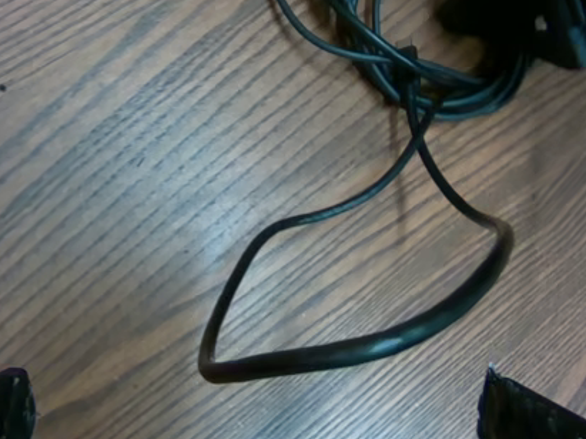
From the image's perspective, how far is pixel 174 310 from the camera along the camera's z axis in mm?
209

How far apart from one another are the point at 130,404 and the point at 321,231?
0.120 metres

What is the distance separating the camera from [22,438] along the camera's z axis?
0.285ft

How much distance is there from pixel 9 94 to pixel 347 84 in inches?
6.36

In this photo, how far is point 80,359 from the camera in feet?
0.644

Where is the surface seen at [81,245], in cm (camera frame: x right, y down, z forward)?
(-9.5, 1.2, 20.1)

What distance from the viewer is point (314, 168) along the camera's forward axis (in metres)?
0.235

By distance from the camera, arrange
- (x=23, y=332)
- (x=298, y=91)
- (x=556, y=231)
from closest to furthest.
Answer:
(x=23, y=332) → (x=298, y=91) → (x=556, y=231)

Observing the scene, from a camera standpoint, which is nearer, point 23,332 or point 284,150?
point 23,332

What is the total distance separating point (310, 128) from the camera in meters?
0.237

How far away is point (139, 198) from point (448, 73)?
0.173 metres

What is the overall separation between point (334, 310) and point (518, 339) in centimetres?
10.8

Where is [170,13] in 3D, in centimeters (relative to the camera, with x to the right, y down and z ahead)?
(-6.0, -10.0, 22.3)

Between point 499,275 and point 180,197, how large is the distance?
0.175 metres

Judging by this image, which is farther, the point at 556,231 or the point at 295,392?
the point at 556,231

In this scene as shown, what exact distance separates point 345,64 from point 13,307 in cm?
19.7

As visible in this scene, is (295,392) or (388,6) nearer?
(295,392)

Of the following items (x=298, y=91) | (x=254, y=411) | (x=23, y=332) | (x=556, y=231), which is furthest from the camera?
(x=556, y=231)

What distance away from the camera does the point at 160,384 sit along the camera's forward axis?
0.204m

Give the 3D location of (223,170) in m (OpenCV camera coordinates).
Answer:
(-0.034, -0.024, 0.222)

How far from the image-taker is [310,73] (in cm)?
24.0

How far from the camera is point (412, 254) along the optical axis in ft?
0.805

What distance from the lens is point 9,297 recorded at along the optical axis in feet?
0.626
